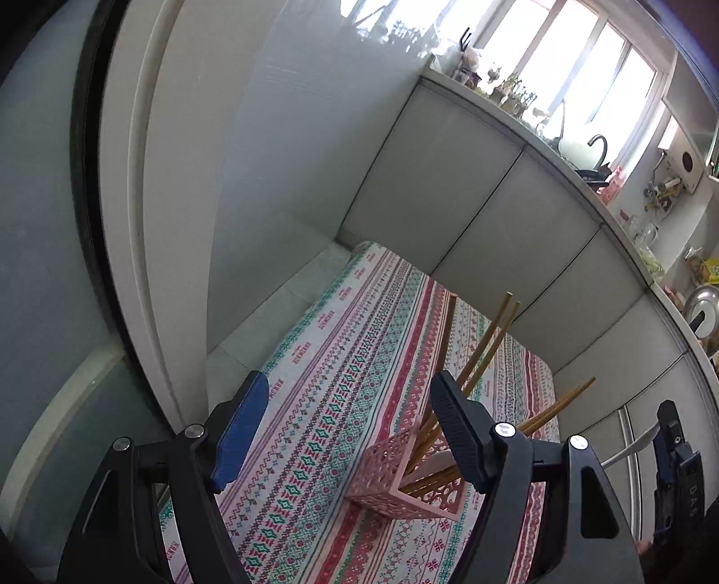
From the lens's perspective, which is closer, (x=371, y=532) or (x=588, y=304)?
(x=371, y=532)

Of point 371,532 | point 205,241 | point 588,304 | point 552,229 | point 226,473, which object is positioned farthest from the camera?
point 588,304

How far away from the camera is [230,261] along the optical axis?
0.460 m

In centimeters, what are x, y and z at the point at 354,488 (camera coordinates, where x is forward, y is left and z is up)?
(23.3, -0.3, -18.7)

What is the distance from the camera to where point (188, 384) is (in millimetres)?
245

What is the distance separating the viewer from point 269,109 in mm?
283

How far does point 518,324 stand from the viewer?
1005 millimetres

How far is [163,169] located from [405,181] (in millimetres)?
918

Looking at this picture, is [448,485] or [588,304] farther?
[588,304]

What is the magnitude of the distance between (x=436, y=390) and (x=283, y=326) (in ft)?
2.321

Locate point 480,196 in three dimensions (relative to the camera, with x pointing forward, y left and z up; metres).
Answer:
(0.811, -0.436, 0.360)

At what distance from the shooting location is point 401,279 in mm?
549

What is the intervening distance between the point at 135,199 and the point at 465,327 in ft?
1.881

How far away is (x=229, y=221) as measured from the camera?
38.2 centimetres

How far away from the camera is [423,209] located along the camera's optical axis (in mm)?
918

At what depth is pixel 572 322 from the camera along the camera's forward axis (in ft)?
2.912

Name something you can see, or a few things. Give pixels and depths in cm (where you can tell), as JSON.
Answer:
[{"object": "patterned cloth", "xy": [360, 360], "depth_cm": 37.4}, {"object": "wooden chopsticks", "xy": [477, 360]}, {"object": "pink lattice holder", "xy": [396, 476], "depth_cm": 17.7}]

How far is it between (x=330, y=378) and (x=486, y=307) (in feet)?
2.966
